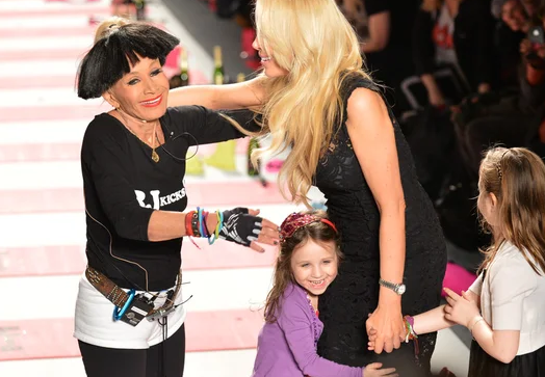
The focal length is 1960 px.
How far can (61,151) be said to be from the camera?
12940mm

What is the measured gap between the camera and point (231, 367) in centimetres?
753

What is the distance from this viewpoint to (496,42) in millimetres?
10610

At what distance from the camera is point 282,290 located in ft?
17.1

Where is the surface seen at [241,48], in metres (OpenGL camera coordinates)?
(-0.28, 1.26, -17.59)

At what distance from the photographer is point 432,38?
1162cm

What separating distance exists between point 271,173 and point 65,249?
248cm

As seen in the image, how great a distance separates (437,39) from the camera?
37.9 ft

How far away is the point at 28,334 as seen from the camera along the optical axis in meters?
8.09

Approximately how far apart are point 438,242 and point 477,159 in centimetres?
457

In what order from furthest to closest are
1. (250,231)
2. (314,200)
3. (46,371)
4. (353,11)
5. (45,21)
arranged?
(45,21) → (353,11) → (314,200) → (46,371) → (250,231)

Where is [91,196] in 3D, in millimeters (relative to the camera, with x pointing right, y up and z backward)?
(-457, -21, -4928)

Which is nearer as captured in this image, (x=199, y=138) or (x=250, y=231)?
(x=250, y=231)

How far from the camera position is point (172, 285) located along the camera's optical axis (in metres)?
5.23

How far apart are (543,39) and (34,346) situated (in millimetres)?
2992

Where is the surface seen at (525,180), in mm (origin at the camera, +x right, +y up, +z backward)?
(628, 21, -4854)

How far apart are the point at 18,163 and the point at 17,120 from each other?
1647 millimetres

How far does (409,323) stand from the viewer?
5.02 metres

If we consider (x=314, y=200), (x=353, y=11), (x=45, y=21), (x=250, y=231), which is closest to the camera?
(x=250, y=231)

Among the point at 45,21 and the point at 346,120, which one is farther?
the point at 45,21

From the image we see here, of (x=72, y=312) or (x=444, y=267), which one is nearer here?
(x=444, y=267)

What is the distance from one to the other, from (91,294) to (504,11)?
5.60 meters

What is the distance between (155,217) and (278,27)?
54 cm
